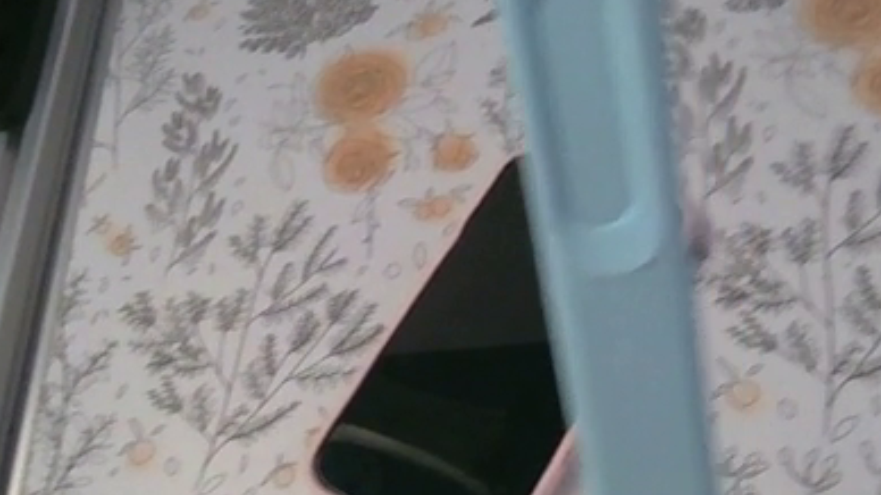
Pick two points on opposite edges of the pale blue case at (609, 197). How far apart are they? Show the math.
Actual size ≈ 1.1 cm
Edge pixels: (530, 206), (674, 191)
Size in the image = √((674 - 530)² + (206 - 191)²) = 145 px
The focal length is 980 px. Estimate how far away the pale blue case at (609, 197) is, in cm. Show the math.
Depth = focal length × actual size / size in the image = 980 × 1.1 / 145 = 7.4 cm
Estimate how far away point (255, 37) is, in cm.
43.7
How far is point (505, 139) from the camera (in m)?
0.377
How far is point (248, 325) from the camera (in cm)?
36.0
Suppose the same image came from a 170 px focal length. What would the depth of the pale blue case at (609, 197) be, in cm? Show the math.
Depth = focal length × actual size / size in the image = 170 × 1.1 / 145 = 1.3 cm
